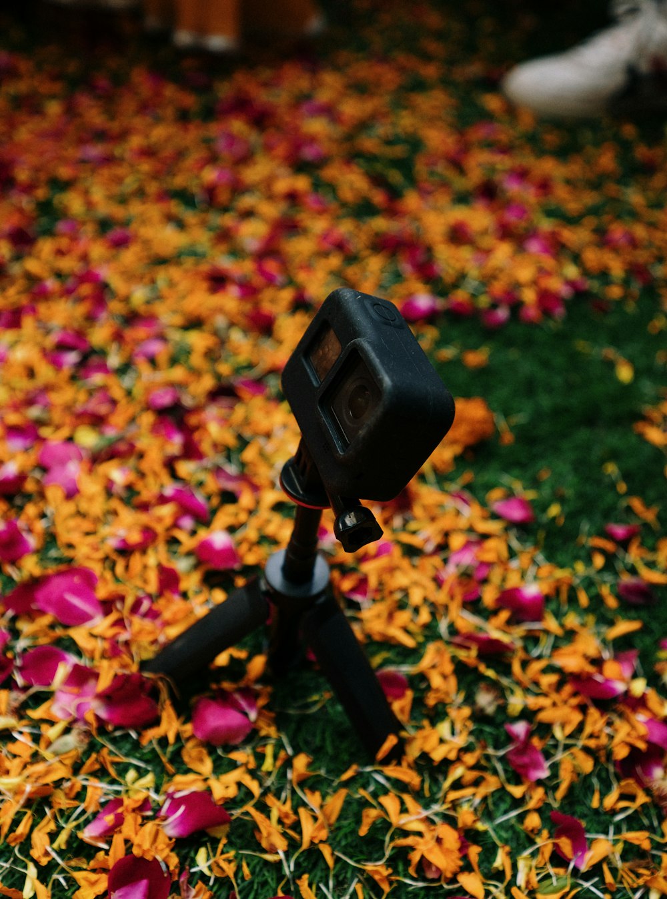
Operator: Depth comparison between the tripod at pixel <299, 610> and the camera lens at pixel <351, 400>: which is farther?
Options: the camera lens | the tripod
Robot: the tripod
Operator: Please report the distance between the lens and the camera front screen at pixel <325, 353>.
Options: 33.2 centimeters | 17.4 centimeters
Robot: 33.2 centimeters
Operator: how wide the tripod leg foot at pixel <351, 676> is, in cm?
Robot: 1.8 centimeters
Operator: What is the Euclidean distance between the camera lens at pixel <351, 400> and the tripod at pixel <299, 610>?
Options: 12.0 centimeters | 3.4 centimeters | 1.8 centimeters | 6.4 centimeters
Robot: 12.0 centimeters
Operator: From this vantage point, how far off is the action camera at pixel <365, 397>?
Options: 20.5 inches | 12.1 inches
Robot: 12.1 inches
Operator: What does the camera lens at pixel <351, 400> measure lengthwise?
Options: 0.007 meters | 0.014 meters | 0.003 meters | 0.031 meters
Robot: 0.031 meters
